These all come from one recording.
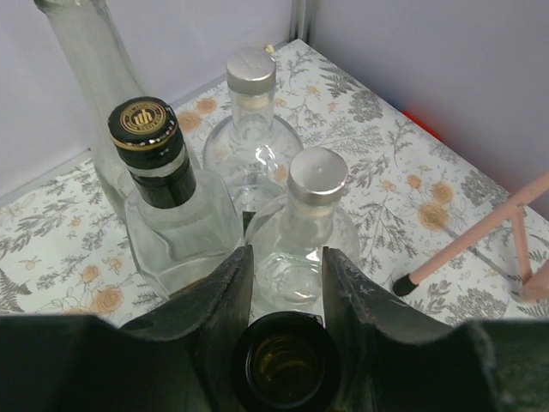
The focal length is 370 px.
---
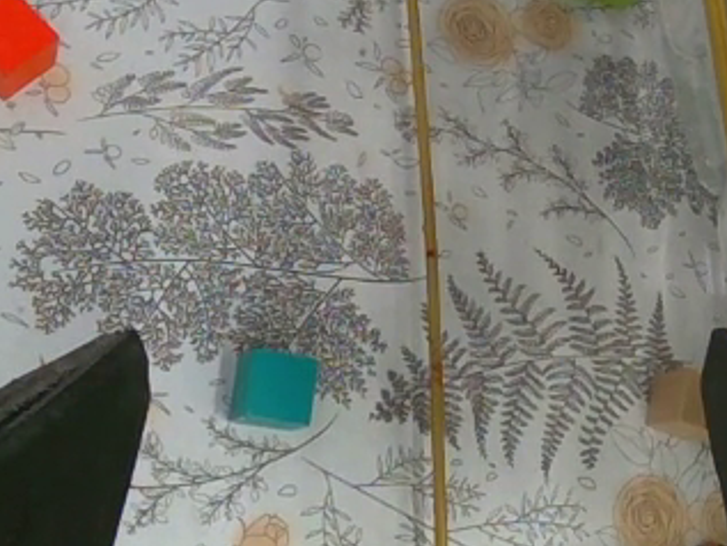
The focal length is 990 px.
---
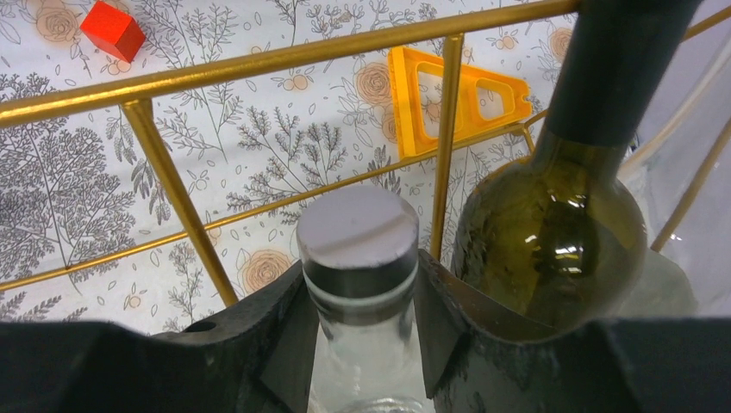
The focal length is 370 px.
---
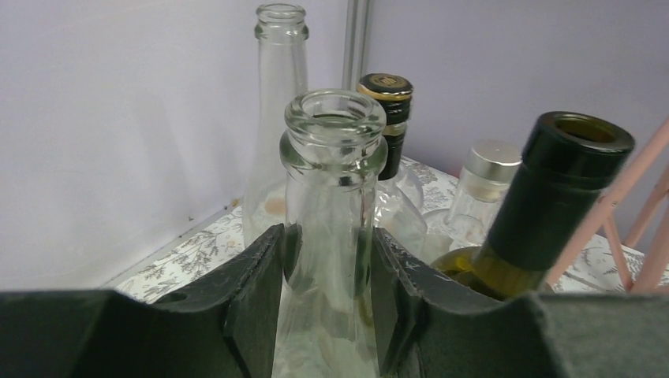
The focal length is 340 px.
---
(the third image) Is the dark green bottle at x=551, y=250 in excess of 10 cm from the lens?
Yes
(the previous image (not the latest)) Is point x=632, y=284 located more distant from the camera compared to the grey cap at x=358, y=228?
Yes
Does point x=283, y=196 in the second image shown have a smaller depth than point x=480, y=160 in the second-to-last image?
No
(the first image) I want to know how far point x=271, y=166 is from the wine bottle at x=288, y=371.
23.3 cm
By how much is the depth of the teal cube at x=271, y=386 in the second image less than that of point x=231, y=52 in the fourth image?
5.6 cm
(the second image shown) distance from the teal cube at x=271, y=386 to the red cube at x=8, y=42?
15.4 cm
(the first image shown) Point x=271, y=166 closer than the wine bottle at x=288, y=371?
No
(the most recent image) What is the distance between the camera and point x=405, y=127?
17.4 cm
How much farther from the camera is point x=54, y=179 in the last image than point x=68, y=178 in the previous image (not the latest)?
5.6 cm
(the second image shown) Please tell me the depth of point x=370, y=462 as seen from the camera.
39.4 cm
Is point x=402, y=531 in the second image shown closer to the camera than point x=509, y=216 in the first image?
No
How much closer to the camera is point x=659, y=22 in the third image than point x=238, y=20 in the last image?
31.5 cm
